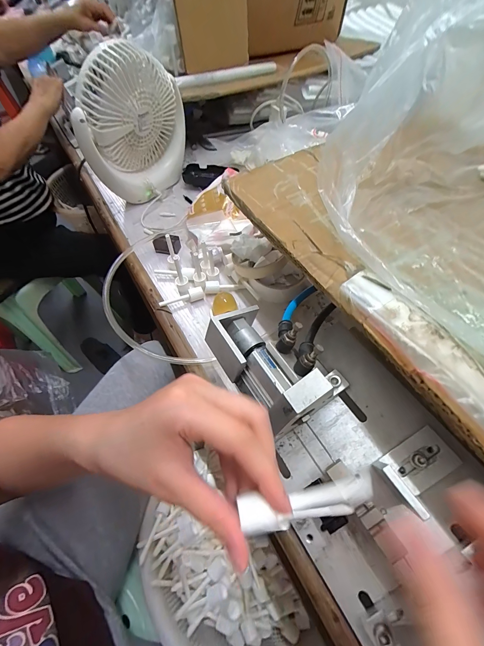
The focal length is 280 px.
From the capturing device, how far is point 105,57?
380 millimetres

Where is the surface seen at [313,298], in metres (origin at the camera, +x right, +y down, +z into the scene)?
(0.104, -0.035, 0.408)

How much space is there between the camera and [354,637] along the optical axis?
215 millimetres

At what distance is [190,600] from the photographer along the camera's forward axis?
1.173 ft

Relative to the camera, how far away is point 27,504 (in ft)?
1.069

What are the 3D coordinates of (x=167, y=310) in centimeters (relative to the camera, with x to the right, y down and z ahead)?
(-10.8, -1.7, 39.8)

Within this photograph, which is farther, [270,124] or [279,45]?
[279,45]

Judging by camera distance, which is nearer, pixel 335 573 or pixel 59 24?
pixel 335 573

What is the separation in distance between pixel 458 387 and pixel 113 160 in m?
0.568

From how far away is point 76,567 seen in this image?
0.321 meters

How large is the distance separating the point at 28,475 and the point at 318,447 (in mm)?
268

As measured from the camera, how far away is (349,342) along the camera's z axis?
11.71 inches

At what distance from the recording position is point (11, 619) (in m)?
0.208

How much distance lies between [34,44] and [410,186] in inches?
39.82

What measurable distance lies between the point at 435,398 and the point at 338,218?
147 mm

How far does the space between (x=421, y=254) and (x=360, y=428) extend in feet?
0.560

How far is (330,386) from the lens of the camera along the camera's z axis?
0.223 m

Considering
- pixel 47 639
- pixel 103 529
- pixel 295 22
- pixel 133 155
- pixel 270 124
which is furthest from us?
pixel 295 22

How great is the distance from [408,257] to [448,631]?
0.245 meters

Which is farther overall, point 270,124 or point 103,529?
point 270,124

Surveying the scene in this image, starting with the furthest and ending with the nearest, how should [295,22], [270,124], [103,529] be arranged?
[295,22]
[270,124]
[103,529]

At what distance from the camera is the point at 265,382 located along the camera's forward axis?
0.814 feet

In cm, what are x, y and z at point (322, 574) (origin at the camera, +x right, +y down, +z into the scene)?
(6.7, 21.0, 23.3)
